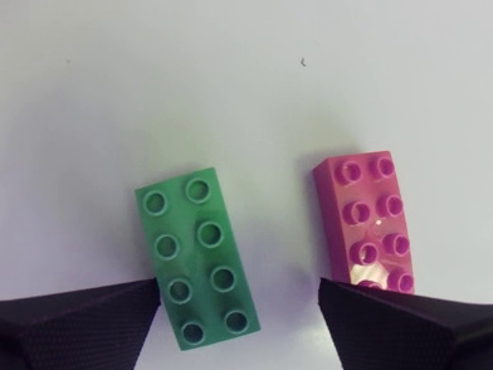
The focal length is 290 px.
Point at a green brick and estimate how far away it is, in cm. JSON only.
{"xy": [208, 302], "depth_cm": 10.0}
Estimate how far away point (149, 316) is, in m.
0.104
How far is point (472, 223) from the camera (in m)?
0.130
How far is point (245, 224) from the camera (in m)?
0.122
